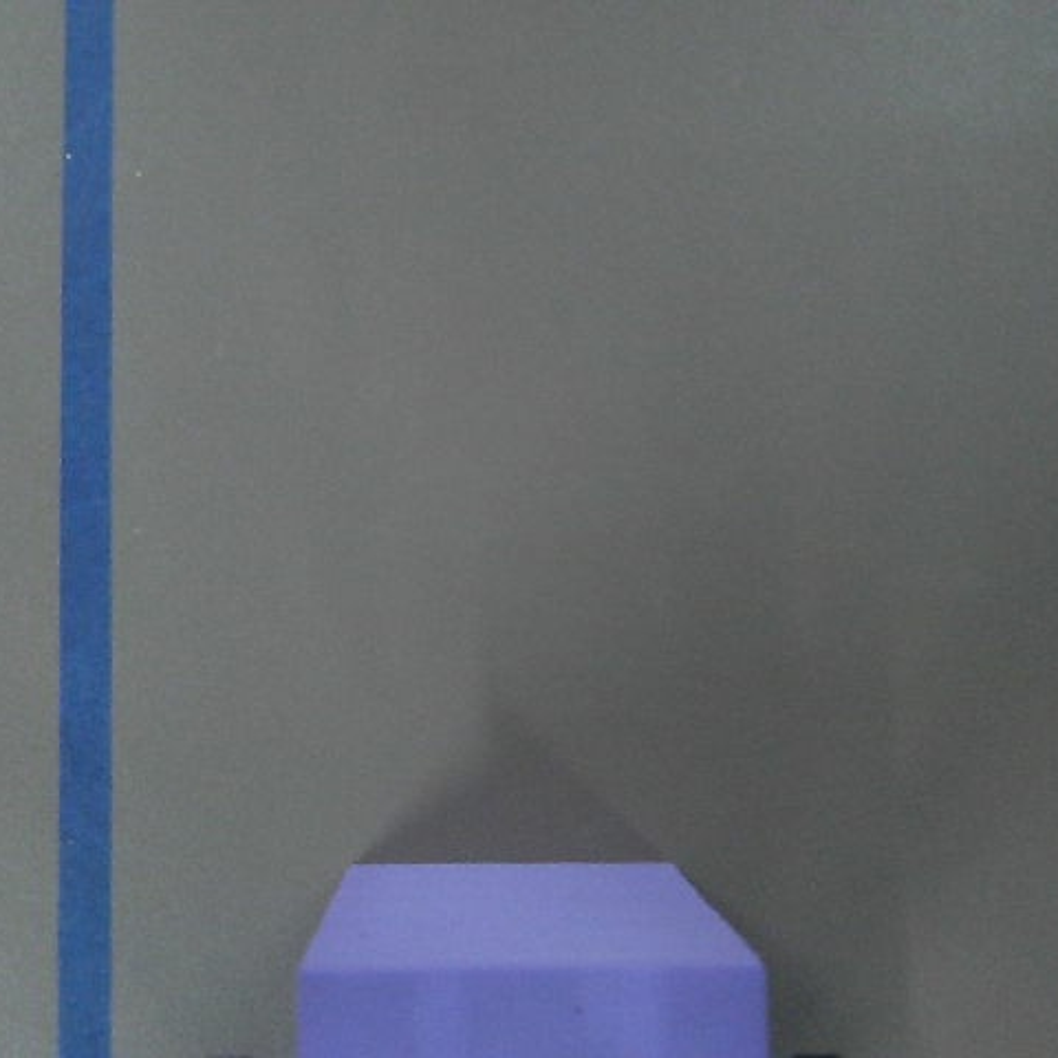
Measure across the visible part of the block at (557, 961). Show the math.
Physical size ≈ 6.0 cm
Edges: (303, 961), (759, 961)
Size in pixels = 759 - 303 = 456 px
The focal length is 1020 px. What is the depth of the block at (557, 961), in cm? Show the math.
Distance = focal length · physical size / size in pixels = 1020 · 6.0 / 456 = 13.4 cm
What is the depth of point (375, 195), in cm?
20.8
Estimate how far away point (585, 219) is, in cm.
20.6
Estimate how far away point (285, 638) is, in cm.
20.1
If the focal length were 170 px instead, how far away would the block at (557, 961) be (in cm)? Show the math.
Distance = focal length · physical size / size in pixels = 170 · 6.0 / 456 = 2.2 cm
